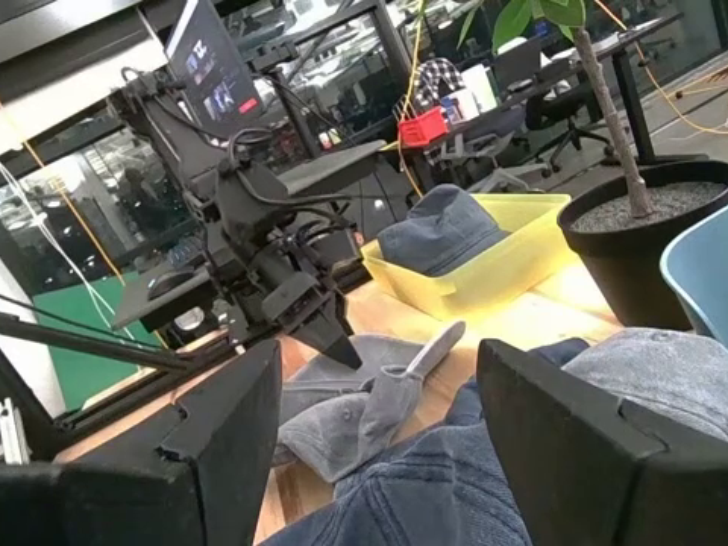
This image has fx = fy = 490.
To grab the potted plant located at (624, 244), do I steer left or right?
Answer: Right
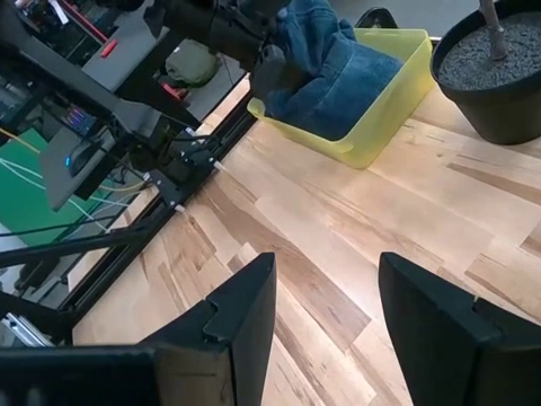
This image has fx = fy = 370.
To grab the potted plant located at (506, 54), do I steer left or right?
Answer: Right
